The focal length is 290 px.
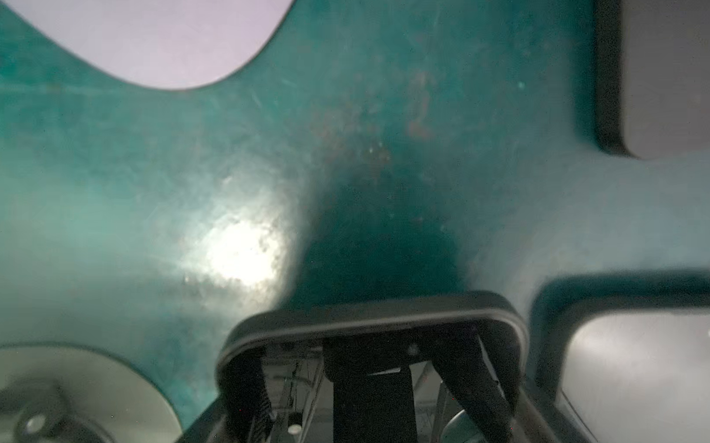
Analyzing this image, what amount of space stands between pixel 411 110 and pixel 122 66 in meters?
0.073

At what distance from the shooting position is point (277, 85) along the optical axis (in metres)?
0.076

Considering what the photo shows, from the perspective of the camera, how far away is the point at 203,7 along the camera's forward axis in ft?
0.232

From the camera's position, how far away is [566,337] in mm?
86

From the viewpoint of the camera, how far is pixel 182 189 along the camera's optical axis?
0.282 ft

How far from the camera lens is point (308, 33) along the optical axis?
72 millimetres

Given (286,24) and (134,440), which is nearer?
(286,24)

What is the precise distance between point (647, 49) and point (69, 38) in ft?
0.453

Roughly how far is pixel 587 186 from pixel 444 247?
0.139 ft

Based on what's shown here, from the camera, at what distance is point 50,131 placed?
3.30 inches

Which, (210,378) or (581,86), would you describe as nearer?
(581,86)

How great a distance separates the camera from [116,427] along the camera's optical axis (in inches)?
4.40

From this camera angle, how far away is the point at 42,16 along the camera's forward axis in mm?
75

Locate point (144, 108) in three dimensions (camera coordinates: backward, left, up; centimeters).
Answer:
(-8.0, 5.4, 2.8)

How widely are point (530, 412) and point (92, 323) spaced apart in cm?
12.8

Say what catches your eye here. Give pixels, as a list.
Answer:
- phone (369, 316)

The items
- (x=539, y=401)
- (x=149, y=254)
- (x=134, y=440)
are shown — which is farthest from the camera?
(x=134, y=440)

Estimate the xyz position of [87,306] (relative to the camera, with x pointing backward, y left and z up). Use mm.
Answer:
(-100, 83, -24)
